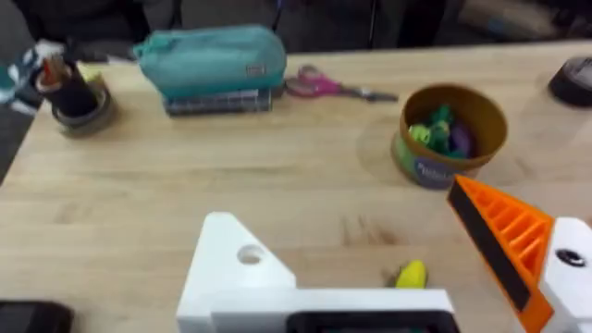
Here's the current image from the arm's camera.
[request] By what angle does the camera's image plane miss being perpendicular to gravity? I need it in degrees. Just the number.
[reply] 32
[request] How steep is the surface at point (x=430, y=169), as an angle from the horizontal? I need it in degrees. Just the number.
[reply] 83
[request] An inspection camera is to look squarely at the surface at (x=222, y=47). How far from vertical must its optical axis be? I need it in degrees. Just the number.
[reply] 45
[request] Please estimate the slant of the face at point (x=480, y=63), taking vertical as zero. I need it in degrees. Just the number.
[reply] 90
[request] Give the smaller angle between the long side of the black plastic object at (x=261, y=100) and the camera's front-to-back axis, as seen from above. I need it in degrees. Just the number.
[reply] 89
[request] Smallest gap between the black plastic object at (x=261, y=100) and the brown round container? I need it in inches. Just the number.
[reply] 8
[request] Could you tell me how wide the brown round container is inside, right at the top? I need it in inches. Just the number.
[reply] 5
